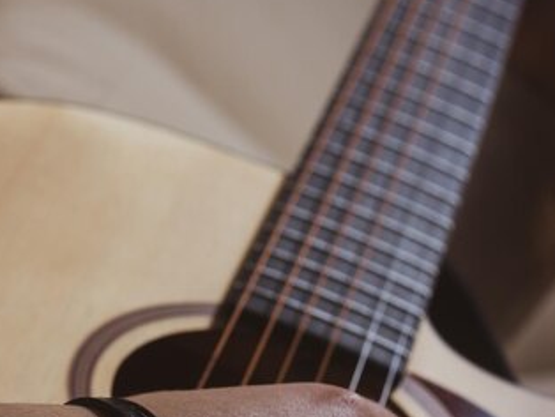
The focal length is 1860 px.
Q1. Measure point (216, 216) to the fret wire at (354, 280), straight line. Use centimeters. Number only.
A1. 5.6

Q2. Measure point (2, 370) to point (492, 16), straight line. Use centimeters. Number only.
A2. 32.0

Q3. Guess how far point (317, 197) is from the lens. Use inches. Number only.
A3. 25.7

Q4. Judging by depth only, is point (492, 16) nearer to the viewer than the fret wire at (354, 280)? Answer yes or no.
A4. No

